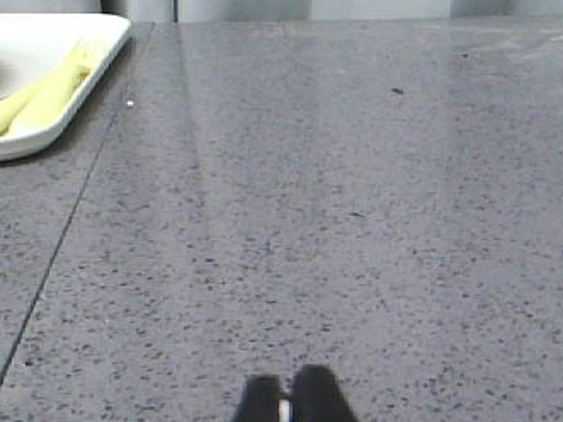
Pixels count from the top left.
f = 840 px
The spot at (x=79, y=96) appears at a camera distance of 47.0 cm.
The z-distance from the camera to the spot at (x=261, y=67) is 57.2 cm.
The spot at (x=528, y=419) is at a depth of 24.9 cm.
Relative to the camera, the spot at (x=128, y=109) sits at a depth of 49.4 cm.
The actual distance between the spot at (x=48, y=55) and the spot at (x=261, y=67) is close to 14.9 cm.
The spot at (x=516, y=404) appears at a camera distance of 25.5 cm.
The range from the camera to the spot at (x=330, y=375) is 11.0 cm.
